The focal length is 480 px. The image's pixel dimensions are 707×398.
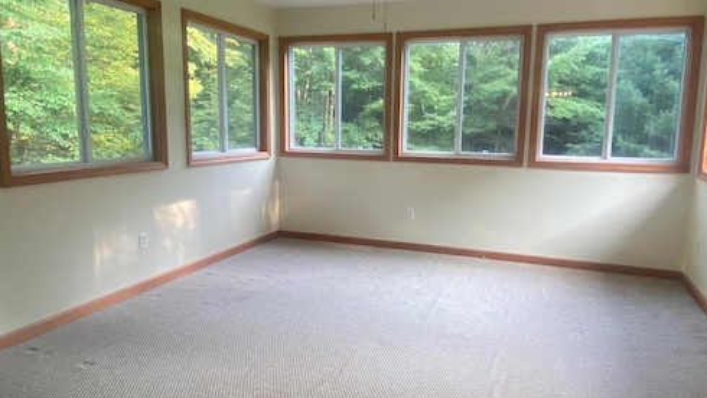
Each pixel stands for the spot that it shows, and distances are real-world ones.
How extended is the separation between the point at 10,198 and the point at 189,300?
4.14ft

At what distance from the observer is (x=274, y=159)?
205 inches

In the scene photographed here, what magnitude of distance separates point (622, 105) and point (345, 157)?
8.46ft

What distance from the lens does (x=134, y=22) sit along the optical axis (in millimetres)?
3501

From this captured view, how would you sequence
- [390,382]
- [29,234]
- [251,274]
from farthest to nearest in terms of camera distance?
[251,274] → [29,234] → [390,382]

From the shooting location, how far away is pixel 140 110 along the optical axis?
3614 mm

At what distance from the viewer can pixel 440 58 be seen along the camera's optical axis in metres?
4.53

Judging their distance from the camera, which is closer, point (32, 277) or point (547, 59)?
point (32, 277)

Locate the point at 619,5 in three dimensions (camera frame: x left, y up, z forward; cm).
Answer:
(-216, 157, 382)

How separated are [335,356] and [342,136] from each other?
285 cm

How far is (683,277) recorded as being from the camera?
12.7 feet

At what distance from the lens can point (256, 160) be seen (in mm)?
4896

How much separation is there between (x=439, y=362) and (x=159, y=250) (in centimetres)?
235

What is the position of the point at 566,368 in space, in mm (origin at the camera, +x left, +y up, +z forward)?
(-1112, -884, 2504)

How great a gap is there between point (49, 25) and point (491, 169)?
11.5 feet

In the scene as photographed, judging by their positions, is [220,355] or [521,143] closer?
[220,355]

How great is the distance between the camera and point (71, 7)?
3039 mm

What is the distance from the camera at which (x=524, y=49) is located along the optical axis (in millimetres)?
4148

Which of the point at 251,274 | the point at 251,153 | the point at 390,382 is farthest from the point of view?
the point at 251,153

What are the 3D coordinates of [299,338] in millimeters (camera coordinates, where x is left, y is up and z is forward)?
(314, -813, 2858)

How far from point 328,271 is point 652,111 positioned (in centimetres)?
303

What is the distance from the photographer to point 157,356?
2.63 m
